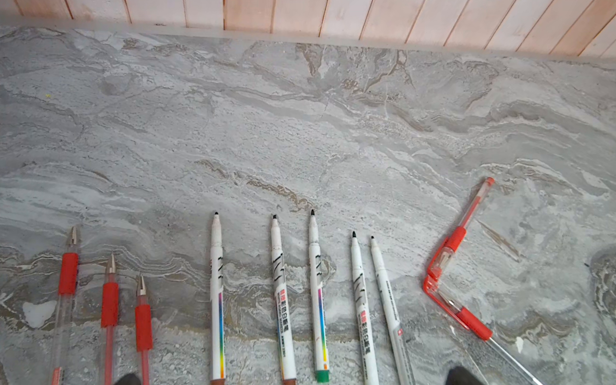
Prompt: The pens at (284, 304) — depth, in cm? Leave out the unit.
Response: 24.9

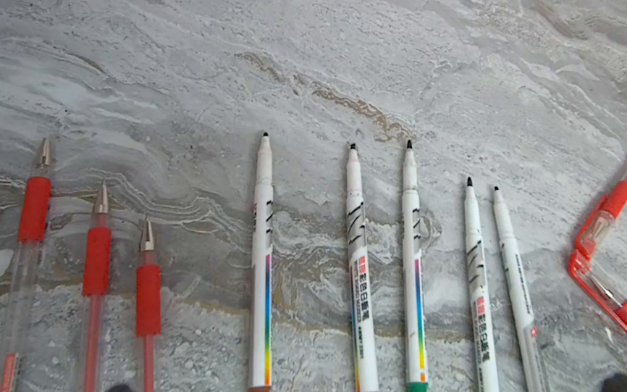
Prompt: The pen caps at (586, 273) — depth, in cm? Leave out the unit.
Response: 28.5

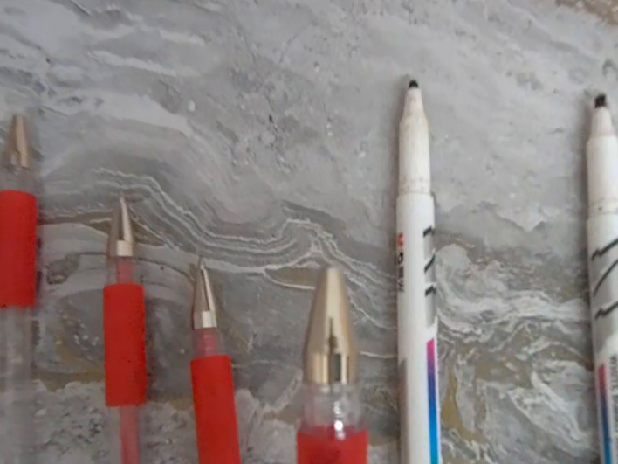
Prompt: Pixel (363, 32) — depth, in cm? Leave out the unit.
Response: 18.0

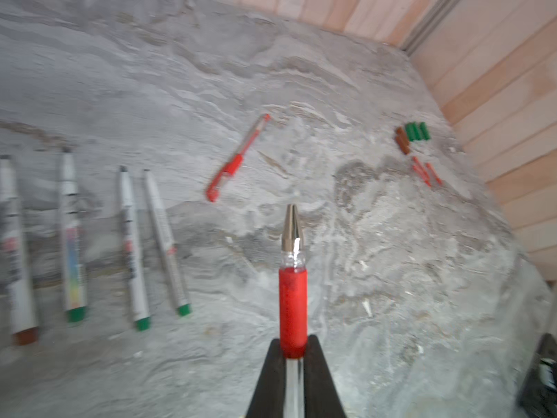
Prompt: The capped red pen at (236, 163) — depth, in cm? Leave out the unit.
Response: 27.3

